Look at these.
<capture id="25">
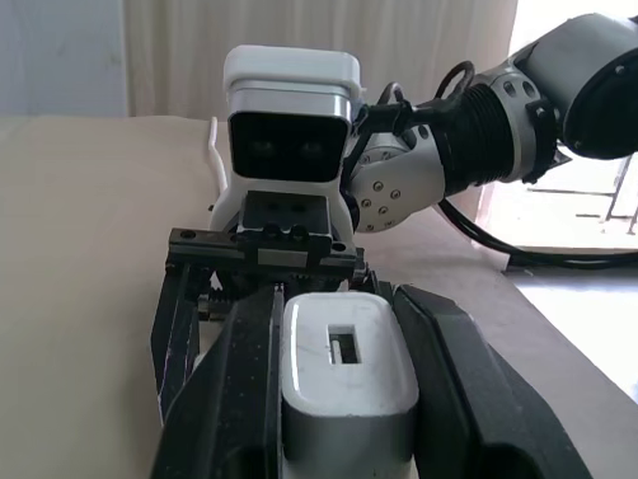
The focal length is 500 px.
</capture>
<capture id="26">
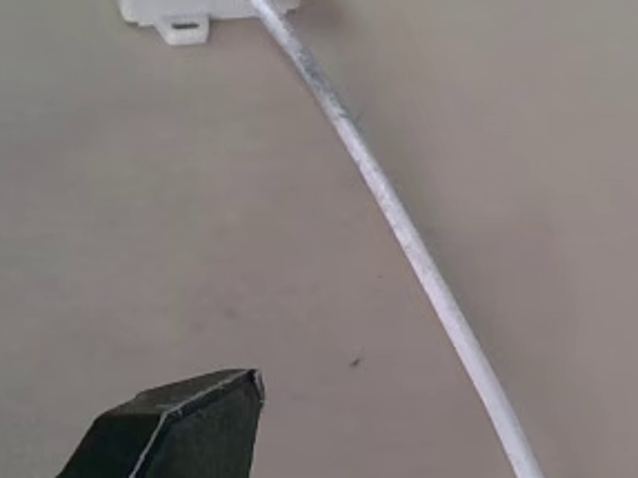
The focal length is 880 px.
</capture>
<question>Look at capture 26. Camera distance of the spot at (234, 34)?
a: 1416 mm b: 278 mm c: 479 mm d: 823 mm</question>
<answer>b: 278 mm</answer>
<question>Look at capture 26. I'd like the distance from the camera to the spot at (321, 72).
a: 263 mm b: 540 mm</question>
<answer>a: 263 mm</answer>
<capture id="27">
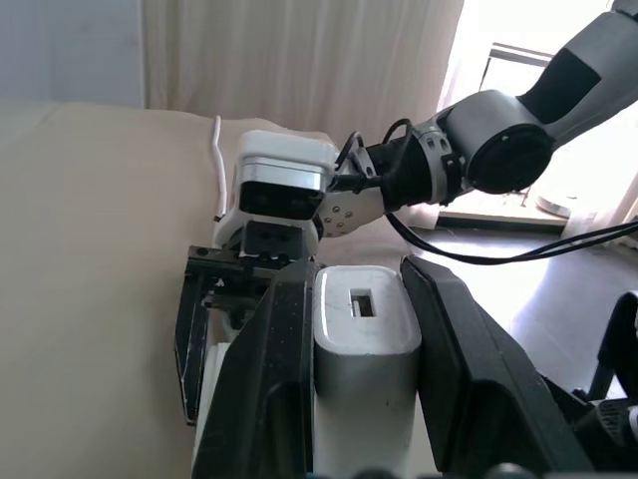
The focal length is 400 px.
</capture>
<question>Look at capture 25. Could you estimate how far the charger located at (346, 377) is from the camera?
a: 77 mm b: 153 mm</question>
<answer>a: 77 mm</answer>
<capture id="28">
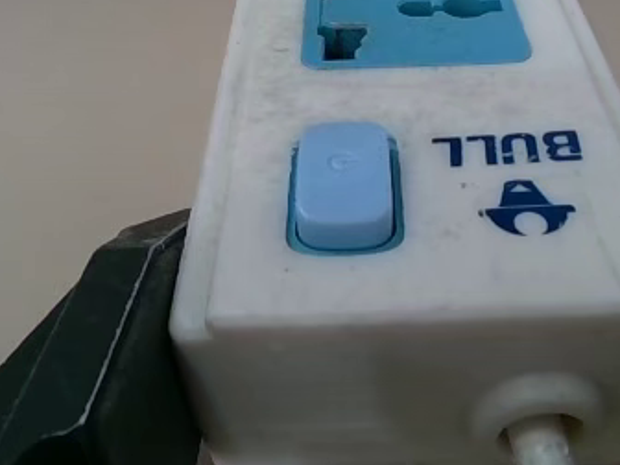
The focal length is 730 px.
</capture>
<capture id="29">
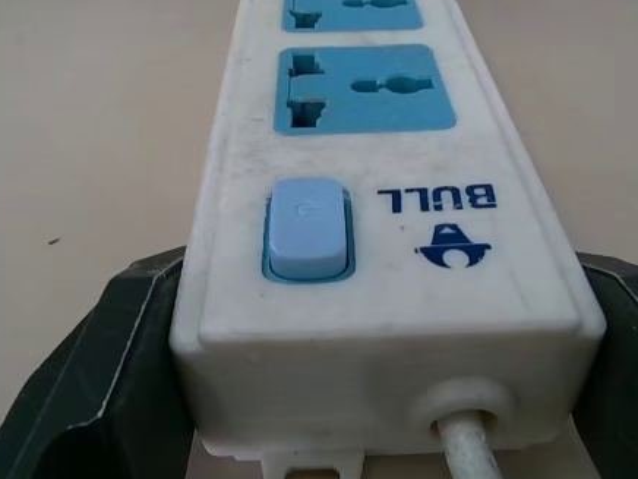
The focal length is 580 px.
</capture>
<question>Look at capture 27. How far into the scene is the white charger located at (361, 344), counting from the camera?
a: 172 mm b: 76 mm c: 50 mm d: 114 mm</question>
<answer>b: 76 mm</answer>
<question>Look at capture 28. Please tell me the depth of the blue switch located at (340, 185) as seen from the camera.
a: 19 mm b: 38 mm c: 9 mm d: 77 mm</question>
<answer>d: 77 mm</answer>
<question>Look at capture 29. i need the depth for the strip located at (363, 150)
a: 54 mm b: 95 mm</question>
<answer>b: 95 mm</answer>
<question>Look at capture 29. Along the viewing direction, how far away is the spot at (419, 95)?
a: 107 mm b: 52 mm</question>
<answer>a: 107 mm</answer>
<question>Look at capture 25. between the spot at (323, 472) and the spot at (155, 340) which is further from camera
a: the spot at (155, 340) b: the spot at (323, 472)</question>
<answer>a: the spot at (155, 340)</answer>
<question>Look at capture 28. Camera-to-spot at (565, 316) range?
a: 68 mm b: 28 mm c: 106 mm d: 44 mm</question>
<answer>a: 68 mm</answer>
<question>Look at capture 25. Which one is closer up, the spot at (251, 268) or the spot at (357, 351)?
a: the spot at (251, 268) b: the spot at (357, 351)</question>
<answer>b: the spot at (357, 351)</answer>
